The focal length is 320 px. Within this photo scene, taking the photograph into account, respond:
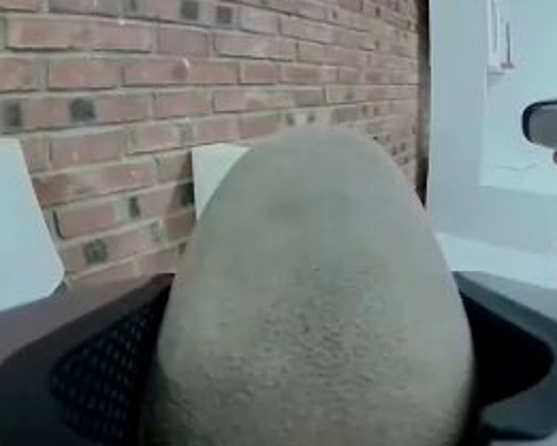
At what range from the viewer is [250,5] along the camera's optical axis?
1.886ft

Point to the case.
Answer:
(312, 363)

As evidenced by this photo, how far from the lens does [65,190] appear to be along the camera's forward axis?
470 mm

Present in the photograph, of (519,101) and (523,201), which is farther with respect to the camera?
(519,101)

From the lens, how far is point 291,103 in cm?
74.4

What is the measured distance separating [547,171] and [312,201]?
5.608 ft

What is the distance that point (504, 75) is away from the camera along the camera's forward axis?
5.520ft

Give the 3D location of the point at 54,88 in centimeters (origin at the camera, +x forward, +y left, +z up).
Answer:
(40.7, 34.1, 17.4)

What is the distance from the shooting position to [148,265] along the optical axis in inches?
24.11

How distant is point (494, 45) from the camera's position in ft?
3.398

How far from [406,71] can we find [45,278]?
1.300 m

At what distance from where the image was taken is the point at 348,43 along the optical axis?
0.836 m

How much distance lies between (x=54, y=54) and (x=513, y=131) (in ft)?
8.245

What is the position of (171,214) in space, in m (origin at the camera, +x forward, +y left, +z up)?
(0.616, 0.201, 0.011)

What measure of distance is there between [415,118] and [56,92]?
1.304 meters

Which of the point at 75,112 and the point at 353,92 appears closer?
the point at 75,112

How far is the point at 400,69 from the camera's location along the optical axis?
3.578 ft

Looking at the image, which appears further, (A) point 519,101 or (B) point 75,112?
(A) point 519,101
